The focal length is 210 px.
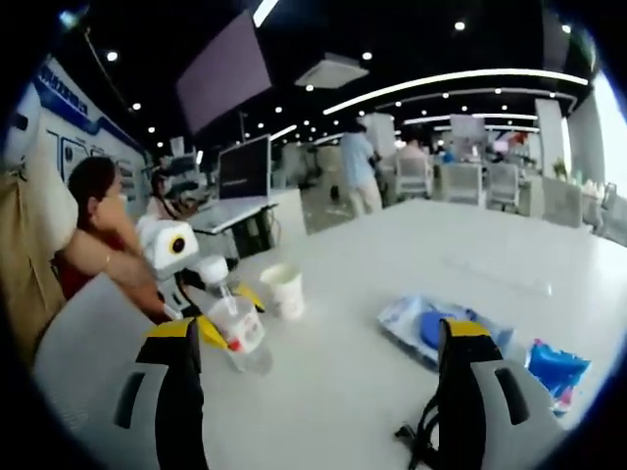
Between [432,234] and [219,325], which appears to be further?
[432,234]

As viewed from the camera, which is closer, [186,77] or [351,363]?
[351,363]

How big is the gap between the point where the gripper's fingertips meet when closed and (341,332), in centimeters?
20.3

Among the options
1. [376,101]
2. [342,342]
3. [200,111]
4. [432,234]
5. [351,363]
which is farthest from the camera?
[376,101]

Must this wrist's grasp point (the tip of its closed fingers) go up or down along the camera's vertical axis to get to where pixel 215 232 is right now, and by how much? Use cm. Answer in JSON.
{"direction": "up", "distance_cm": 5.2}

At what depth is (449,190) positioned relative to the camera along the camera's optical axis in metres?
2.06

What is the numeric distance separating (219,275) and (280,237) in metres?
1.97

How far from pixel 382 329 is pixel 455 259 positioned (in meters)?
0.29

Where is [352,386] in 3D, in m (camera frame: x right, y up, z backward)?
(0.043, -0.190, -0.201)

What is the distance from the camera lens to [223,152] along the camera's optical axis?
0.82 meters

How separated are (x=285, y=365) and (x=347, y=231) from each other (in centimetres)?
54.8

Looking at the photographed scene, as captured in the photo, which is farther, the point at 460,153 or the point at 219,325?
the point at 460,153

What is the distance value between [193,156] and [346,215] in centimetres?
358.7

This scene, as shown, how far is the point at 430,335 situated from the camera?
235mm

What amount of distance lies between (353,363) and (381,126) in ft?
17.25

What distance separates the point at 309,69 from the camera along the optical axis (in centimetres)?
240.8

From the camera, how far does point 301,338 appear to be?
29.8 centimetres

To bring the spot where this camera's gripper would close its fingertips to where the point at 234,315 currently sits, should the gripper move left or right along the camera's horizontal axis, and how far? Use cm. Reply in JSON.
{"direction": "left", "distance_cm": 10.0}

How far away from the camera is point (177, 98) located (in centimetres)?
72.2

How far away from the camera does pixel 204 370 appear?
230mm

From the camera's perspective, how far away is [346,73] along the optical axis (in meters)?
2.62

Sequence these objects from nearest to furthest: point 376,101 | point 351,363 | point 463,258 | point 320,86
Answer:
point 351,363 < point 463,258 < point 320,86 < point 376,101

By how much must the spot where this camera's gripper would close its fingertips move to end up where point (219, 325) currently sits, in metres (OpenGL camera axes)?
(-0.116, -0.046, -0.062)

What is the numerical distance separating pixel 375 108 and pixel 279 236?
4623 mm

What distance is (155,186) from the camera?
136.0 cm

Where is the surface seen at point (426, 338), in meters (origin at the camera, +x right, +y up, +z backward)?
(0.151, -0.148, -0.232)

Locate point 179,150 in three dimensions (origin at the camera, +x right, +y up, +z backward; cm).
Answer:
(-302.6, 178.8, -360.0)
